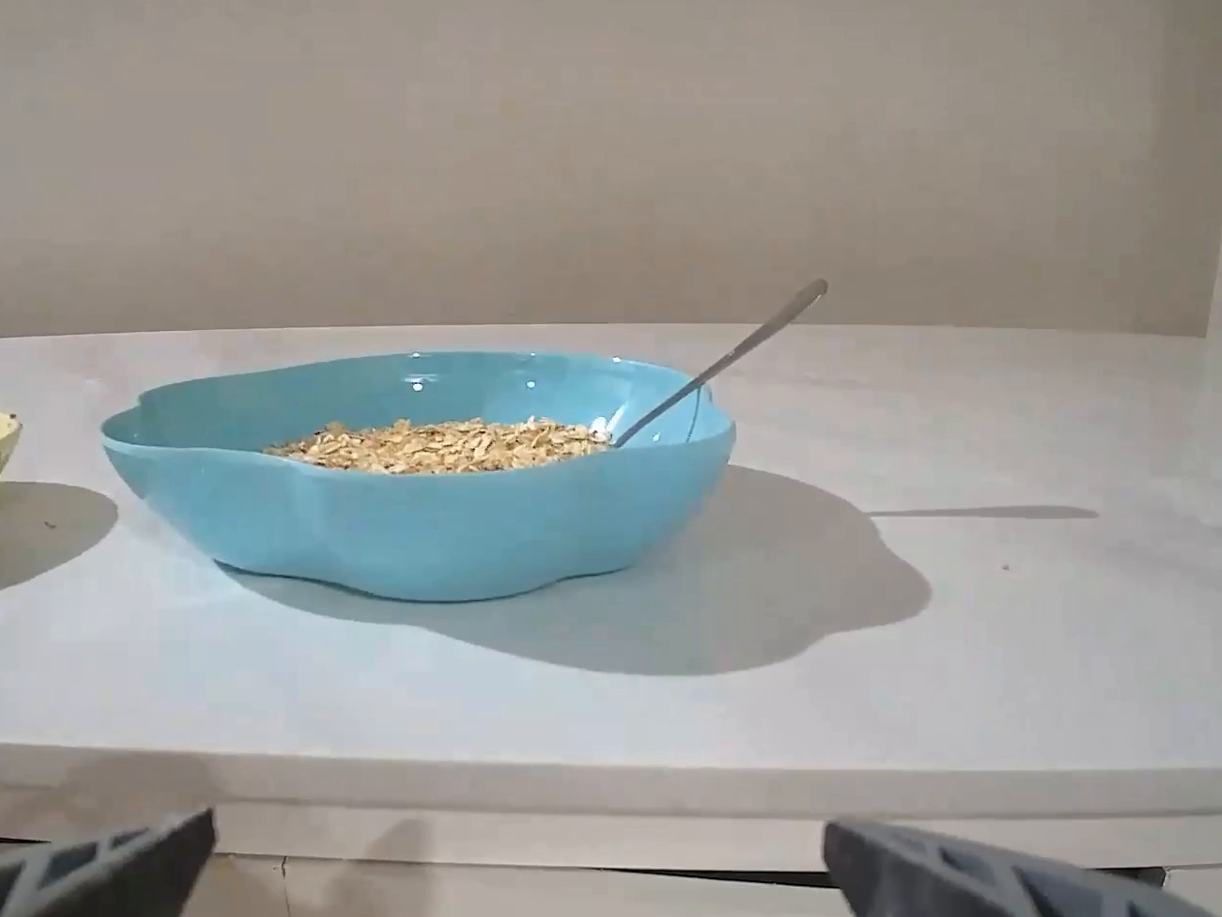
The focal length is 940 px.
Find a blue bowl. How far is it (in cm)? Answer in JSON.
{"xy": [395, 535], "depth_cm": 26.7}
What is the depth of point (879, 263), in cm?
108.6
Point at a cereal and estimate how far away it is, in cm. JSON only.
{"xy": [473, 441], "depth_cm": 41.7}
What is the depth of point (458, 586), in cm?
28.2
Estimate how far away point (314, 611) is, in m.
0.289
